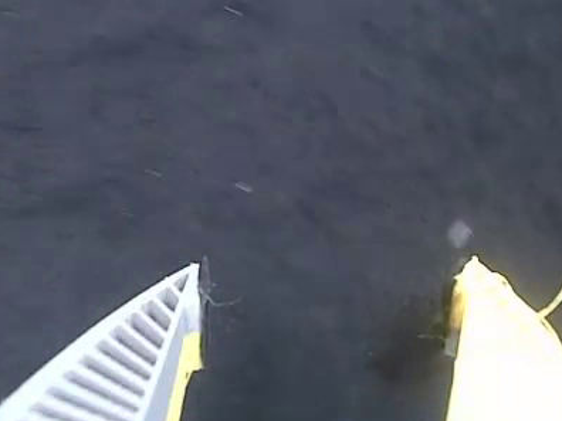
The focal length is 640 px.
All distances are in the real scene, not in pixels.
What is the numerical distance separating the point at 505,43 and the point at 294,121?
8.2cm

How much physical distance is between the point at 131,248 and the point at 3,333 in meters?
0.040

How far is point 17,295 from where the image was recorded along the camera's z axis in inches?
6.97

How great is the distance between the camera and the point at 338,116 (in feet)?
0.664

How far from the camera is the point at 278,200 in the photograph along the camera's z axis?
0.644 feet

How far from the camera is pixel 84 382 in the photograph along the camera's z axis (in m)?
0.098

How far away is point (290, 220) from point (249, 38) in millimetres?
58

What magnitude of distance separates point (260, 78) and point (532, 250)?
109mm

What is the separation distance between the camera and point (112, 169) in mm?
185

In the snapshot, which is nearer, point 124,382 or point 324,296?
point 124,382

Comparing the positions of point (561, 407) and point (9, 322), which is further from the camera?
point (9, 322)

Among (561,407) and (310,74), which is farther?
(310,74)

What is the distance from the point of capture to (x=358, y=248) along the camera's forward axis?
202 millimetres

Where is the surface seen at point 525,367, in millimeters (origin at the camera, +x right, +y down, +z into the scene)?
(37, 24, 100)

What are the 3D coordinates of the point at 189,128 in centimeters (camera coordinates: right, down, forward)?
(-2.8, -2.5, 19.1)

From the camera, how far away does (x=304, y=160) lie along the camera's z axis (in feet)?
0.653

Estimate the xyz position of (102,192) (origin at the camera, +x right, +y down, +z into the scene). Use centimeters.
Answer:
(-5.1, -0.5, 18.4)

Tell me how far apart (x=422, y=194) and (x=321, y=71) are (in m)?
0.052

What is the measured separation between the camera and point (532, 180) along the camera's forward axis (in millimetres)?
220

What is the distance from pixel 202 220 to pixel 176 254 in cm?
1.2

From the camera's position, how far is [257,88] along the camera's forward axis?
19.6 cm
